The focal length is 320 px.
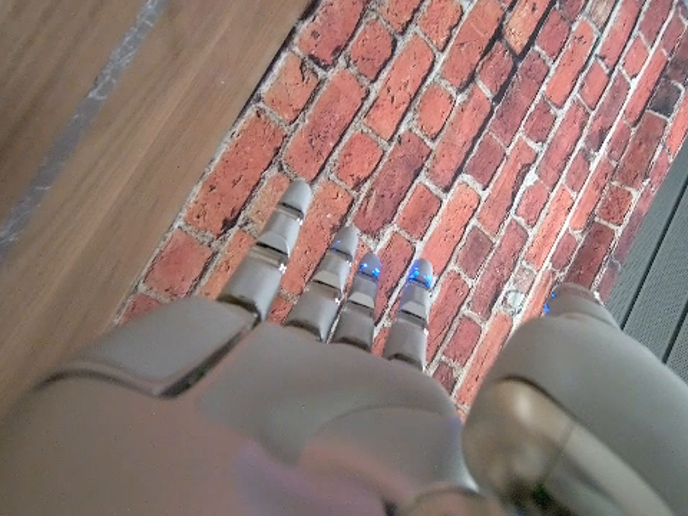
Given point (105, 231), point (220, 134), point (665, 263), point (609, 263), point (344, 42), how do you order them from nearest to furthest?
point (105, 231), point (220, 134), point (344, 42), point (609, 263), point (665, 263)

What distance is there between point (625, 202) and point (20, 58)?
93.3 centimetres

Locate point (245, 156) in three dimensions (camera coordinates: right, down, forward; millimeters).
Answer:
(-143, -139, 503)

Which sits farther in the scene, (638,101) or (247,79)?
(638,101)

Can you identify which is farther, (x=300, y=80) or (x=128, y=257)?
(x=300, y=80)

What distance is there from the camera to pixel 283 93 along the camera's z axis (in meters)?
0.510

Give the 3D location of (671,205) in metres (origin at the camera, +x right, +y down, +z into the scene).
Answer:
(1.420, -0.211, 1.229)

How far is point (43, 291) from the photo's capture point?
11.64 inches

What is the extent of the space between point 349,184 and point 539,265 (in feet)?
1.425

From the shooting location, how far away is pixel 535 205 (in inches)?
24.41

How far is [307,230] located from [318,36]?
0.281m

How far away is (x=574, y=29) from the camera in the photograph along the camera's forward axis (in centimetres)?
62.6

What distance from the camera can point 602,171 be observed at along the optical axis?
0.658 meters

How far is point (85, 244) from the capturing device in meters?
0.313

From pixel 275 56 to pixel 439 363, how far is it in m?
0.553

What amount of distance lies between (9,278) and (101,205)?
0.080 m

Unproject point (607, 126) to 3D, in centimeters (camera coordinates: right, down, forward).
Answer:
(58.7, -27.0, 65.4)

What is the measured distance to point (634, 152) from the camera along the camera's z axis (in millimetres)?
672

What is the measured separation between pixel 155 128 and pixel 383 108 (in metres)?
0.353

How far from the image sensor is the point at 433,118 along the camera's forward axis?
1.846 ft

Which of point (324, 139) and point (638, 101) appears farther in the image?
point (638, 101)

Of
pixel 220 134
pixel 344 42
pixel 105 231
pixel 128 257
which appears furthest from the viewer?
pixel 344 42

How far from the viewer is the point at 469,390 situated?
1.989 feet
